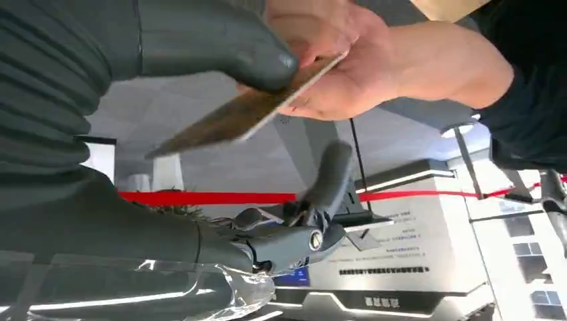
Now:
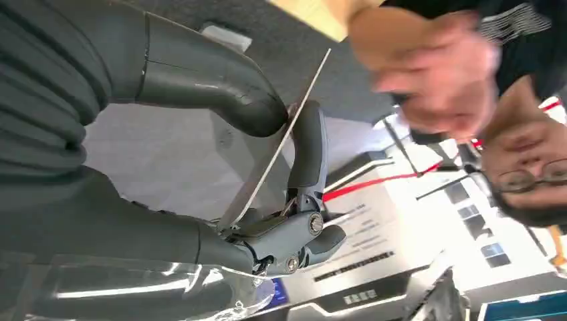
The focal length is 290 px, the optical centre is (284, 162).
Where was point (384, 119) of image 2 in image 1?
[457, 128]
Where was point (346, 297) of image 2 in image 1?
[367, 299]
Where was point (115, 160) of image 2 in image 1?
[179, 113]
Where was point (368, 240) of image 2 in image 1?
[405, 249]
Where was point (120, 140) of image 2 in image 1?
[187, 96]
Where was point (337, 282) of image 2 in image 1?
[361, 281]
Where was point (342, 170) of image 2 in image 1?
[394, 172]
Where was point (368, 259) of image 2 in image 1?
[399, 268]
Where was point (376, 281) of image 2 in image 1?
[402, 292]
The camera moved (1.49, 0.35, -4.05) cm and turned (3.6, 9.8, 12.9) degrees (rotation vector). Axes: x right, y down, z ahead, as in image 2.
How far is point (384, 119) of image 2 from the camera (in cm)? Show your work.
In image 1: (457, 128)
Lens distortion: small
With the camera's turn undone = (457, 128) rotated by (-3.6, -9.8, -12.9) degrees = (386, 119)
Parallax in x = 386 - 384 = 2 px, too small to triangulate
Depth by eye ~ 418.8 cm
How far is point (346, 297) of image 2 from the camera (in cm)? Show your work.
In image 1: (367, 299)
Lens distortion: small
With the camera's turn undone = (367, 299) rotated by (-3.6, -9.8, -12.9) degrees = (347, 299)
Parallax in y = 299 - 297 = 2 px, too small to triangulate
Depth by eye ~ 587.5 cm
